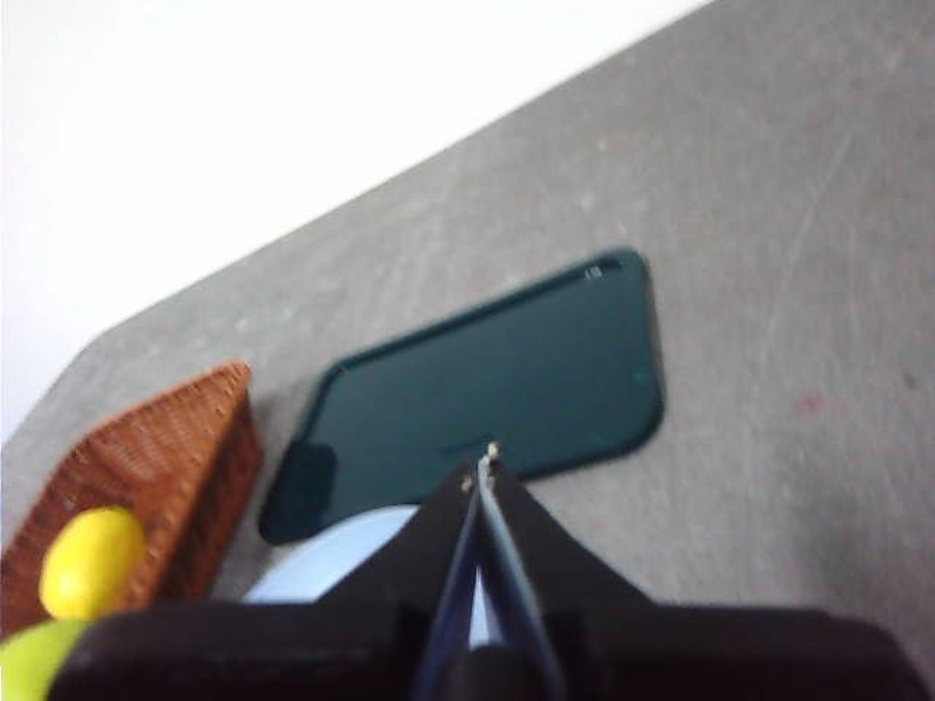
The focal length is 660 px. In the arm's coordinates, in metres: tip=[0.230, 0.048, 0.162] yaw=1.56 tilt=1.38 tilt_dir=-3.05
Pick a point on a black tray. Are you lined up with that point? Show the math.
Black tray: at (482, 386)
Spot straight below the gripper: below the picture
Gap right in the picture ≈ -0.066 m
Gap up in the picture ≈ 0.231 m
Picture right, in the arm's axes = (cos(yaw), sin(yaw)) = (cos(1.56), sin(1.56)) = (0.011, 1.000)
Picture up, in the arm's axes = (-sin(yaw), cos(yaw)) = (-1.000, 0.011)
Move = gap right × picture right + gap up × picture up = -0.066 × (0.011, 1.000) + 0.231 × (-1.000, 0.011) = (-0.232, -0.063) m
Target = tip + move = (0.230, 0.048) + (-0.232, -0.063) = (-0.002, -0.015) m
Distance to move = √((-0.232)² + (-0.063)²) = 0.240 m
Lined up (within 0.02 m)? 0.240 ≥ 0.02, so no
